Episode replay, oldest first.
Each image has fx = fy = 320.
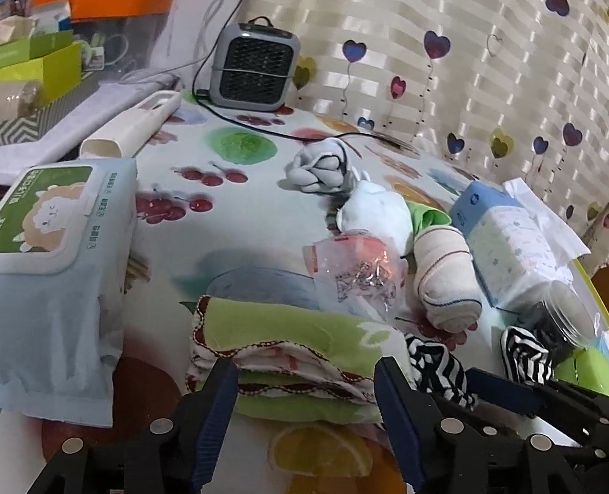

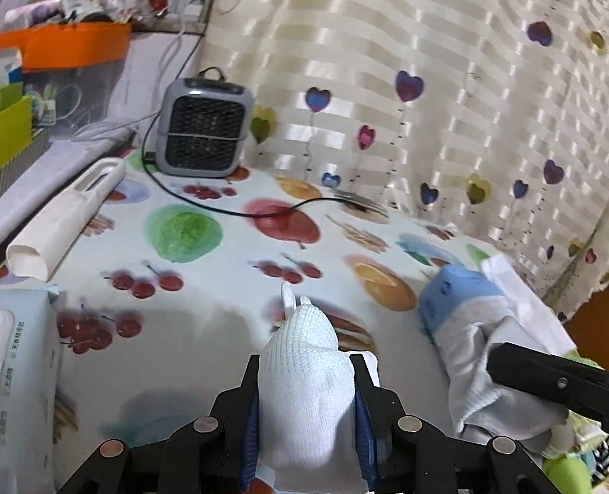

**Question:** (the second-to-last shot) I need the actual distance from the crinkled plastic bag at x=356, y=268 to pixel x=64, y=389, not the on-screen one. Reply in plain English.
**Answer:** The distance separating the crinkled plastic bag at x=356, y=268 and pixel x=64, y=389 is roughly 181 mm.

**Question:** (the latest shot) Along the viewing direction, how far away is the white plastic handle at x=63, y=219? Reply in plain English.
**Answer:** Relative to the camera, the white plastic handle at x=63, y=219 sits at a depth of 218 mm.

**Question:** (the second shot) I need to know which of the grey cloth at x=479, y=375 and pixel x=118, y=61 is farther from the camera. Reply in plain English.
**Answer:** Given the grey cloth at x=479, y=375 and pixel x=118, y=61, the farther one from the lens is pixel x=118, y=61.

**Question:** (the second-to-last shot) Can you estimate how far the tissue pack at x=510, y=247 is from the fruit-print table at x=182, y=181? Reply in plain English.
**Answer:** The 3D distance between the fruit-print table at x=182, y=181 and the tissue pack at x=510, y=247 comes to 303 mm.

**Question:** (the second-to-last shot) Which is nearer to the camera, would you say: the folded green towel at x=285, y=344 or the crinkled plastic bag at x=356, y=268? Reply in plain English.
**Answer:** In the depth comparison of the folded green towel at x=285, y=344 and the crinkled plastic bag at x=356, y=268, the closer one is the folded green towel.

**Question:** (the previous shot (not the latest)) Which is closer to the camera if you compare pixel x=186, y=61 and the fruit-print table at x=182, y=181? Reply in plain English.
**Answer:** In the comparison between pixel x=186, y=61 and the fruit-print table at x=182, y=181, the closer to the camera is the fruit-print table at x=182, y=181.

